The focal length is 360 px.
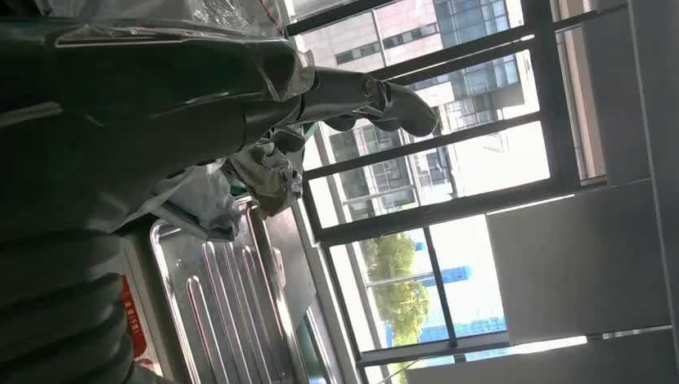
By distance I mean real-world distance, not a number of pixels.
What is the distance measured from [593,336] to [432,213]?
127.6 centimetres

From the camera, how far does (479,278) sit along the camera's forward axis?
8.779 feet

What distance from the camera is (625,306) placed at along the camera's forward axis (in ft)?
7.125

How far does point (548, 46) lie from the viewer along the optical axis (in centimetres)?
212.3

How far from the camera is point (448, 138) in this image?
8.278 feet

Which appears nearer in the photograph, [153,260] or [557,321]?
[153,260]

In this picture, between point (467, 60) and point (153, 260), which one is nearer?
point (153, 260)

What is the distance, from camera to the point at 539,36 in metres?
2.128

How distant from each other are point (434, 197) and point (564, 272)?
95.9 cm

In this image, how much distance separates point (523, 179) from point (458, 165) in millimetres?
432

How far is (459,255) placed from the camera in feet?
8.870

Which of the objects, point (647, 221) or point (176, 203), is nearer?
point (176, 203)

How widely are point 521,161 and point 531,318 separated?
1.078m

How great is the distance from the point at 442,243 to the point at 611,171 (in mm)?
1169

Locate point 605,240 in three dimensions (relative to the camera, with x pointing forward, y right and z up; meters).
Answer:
(2.162, 1.637, -0.300)

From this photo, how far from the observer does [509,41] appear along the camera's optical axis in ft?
7.497

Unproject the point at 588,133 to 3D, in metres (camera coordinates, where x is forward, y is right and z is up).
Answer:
(2.083, 1.471, 0.345)

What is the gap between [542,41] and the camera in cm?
212.6

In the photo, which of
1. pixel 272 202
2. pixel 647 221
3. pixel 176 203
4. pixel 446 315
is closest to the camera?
pixel 176 203

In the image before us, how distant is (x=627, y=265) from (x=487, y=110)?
4.205ft

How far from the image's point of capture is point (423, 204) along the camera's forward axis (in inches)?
105.09

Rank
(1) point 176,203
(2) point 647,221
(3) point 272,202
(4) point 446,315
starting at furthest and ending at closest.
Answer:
(4) point 446,315, (2) point 647,221, (3) point 272,202, (1) point 176,203

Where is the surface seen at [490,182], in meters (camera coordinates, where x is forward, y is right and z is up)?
(2.458, 1.046, 0.065)
